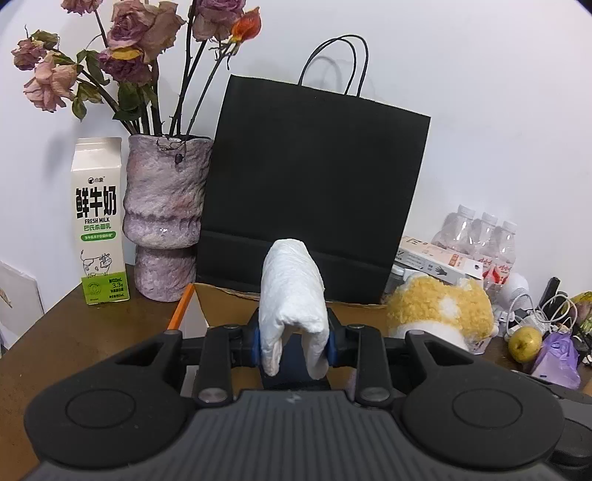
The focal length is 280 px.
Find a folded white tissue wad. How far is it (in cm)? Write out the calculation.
Position in the image: (290, 295)
Opposite edges: (258, 309), (326, 309)
Size in pixels = 326 - 258 = 68 px
Real size ≈ 3.0 cm
Depth = focal length * real size / size in pixels = 280 * 3.0 / 68 = 12.4 cm
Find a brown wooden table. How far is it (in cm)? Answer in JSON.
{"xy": [74, 333], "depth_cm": 26.1}
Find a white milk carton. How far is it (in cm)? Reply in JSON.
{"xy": [99, 222], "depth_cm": 29.4}
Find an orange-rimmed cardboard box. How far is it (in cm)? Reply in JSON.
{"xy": [192, 295], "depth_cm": 30.9}
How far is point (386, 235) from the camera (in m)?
0.332
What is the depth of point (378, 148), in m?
0.299
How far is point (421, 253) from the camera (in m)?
0.356
